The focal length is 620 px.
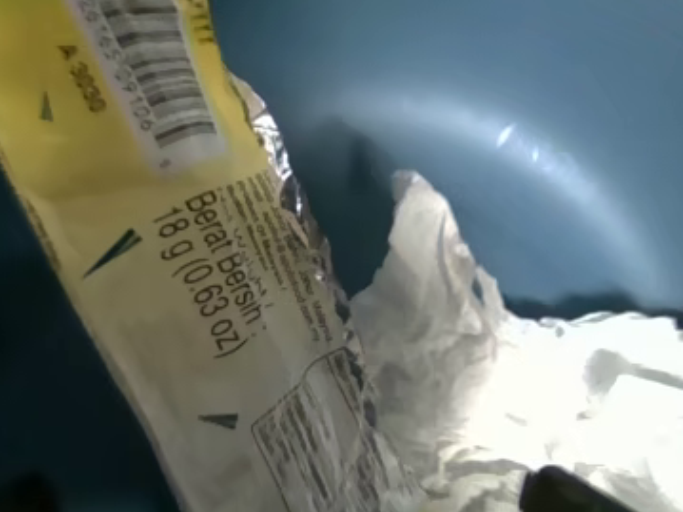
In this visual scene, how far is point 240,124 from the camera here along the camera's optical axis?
0.309ft

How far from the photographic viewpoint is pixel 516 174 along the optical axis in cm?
14.8

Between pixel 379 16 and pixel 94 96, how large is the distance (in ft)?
0.214

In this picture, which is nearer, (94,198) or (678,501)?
(94,198)

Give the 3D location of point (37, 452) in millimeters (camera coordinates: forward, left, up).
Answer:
(107, 56, -36)

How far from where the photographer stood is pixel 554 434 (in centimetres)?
13.0

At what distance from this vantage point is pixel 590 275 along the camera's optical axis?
5.95 inches

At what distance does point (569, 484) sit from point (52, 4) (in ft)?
0.304

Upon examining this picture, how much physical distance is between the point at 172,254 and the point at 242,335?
0.014m

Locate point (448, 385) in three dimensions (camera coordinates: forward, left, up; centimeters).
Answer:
(11.7, -2.0, -2.4)

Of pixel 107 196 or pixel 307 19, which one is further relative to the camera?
pixel 307 19

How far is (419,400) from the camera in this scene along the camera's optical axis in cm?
11.6

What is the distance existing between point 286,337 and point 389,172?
6.7cm

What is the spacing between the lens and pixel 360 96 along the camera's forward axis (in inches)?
5.30

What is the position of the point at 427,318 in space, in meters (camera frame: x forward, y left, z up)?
(0.116, -0.015, -0.012)

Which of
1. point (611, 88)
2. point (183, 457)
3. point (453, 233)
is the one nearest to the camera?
point (183, 457)

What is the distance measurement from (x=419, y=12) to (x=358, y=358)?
0.228 feet

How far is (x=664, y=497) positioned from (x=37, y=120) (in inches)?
5.21

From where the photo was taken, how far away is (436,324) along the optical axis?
0.380 feet

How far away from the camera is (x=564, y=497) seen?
8.2 centimetres

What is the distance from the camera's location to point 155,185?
0.080m

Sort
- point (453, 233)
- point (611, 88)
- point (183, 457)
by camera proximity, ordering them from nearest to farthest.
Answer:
point (183, 457) → point (453, 233) → point (611, 88)
